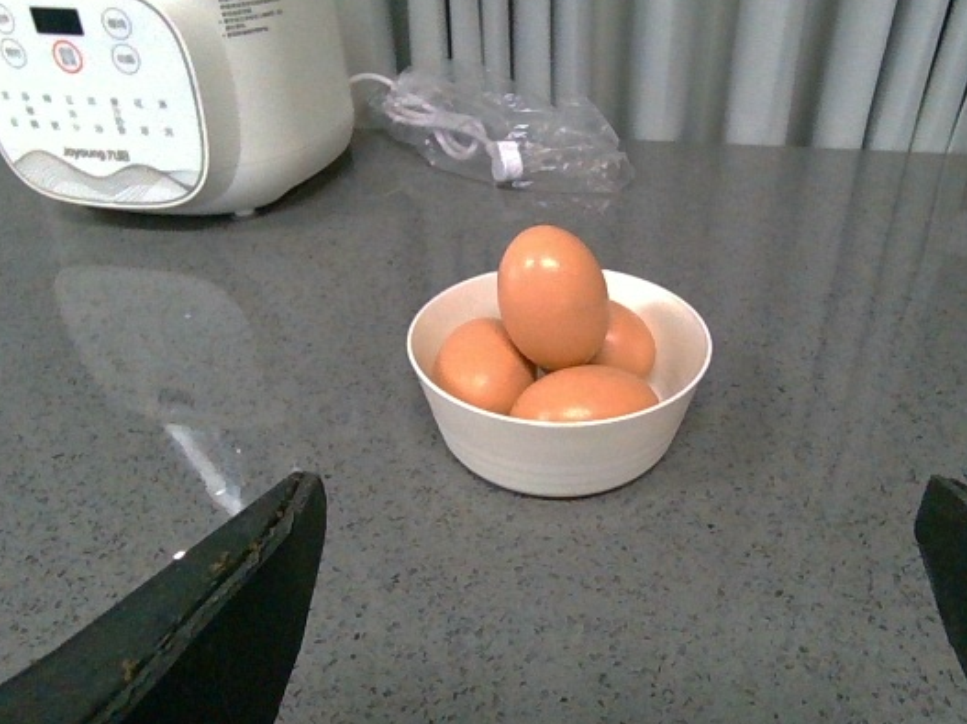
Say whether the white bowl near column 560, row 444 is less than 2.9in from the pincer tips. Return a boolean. false
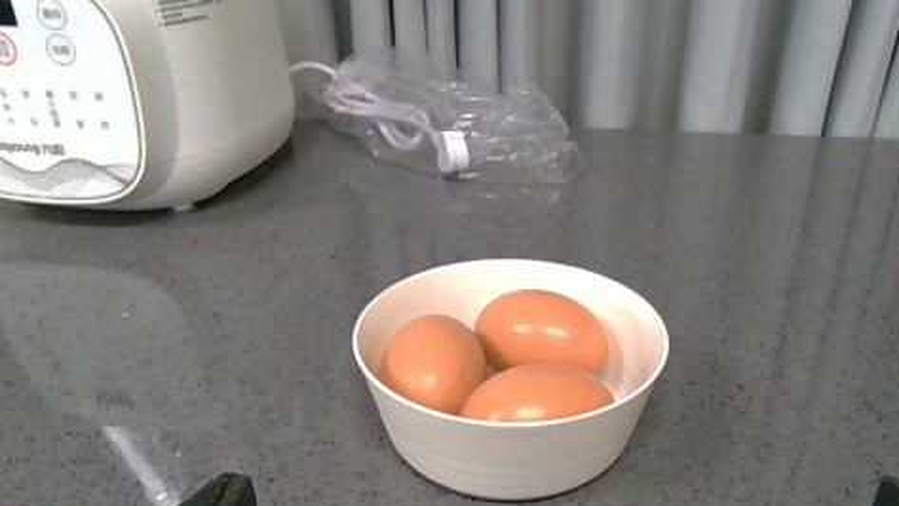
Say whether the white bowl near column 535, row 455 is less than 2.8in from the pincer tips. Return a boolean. false
